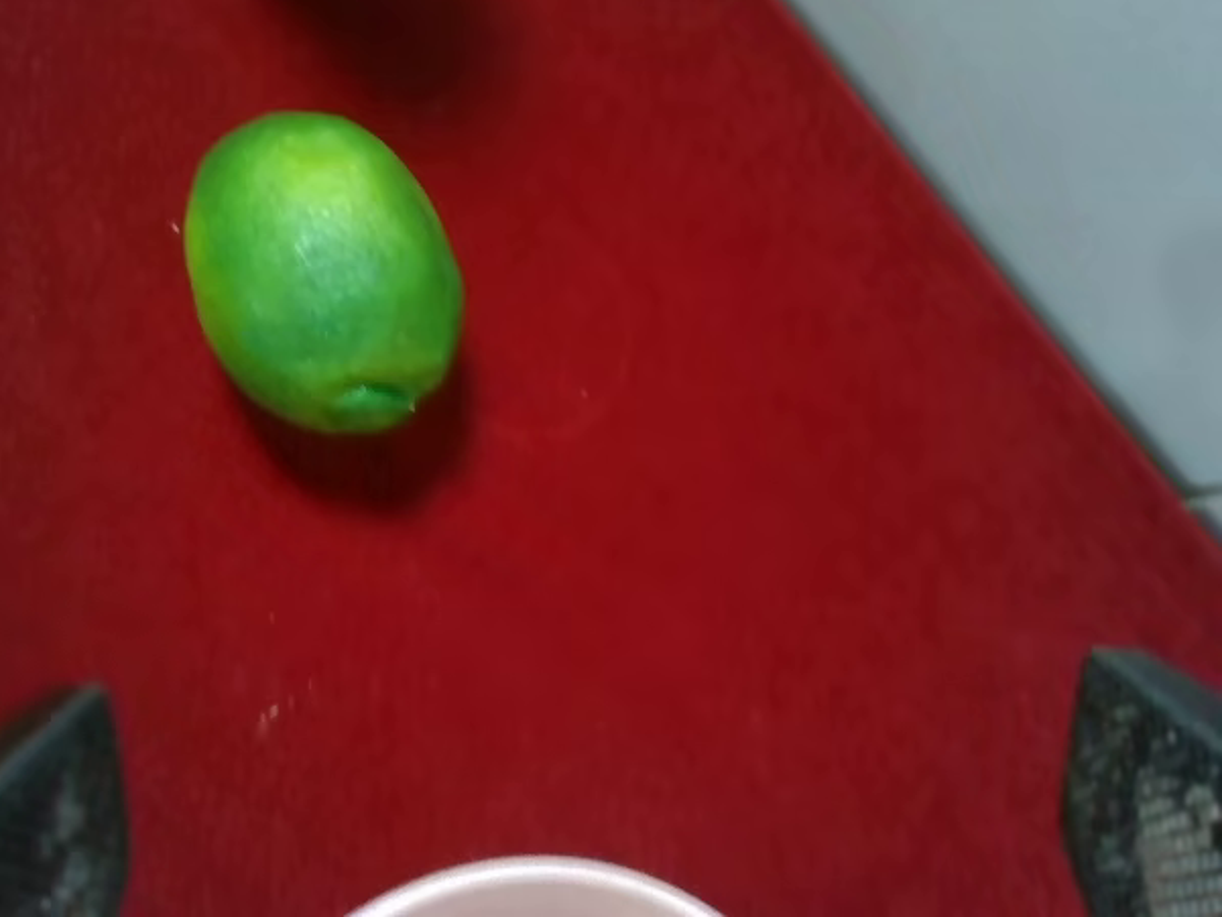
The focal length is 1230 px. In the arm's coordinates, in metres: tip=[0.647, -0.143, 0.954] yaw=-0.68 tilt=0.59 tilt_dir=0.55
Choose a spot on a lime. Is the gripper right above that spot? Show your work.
Lime: pixel (320, 261)
Spot straight below the gripper: (373, 671)
Error right in the picture ≈ -0.020 m
Error up in the picture ≈ 0.092 m
Picture right, in the arm's axes = (cos(yaw), sin(yaw)) = (cos(-0.68), sin(-0.68)) = (0.778, -0.629)
Picture up, in the arm's axes = (-sin(yaw), cos(yaw)) = (0.629, 0.778)
Move = error right × picture right + error up × picture up = -0.020 × (0.778, -0.629) + 0.092 × (0.629, 0.778) = (0.042, 0.084) m
Goal = tip + move = (0.647, -0.143) + (0.042, 0.084) = (0.689, -0.059) m
Distance to move = √(0.042² + 0.084²) = 0.094 m
Lined up (within 0.02 m)? 0.094 ≥ 0.02, so no
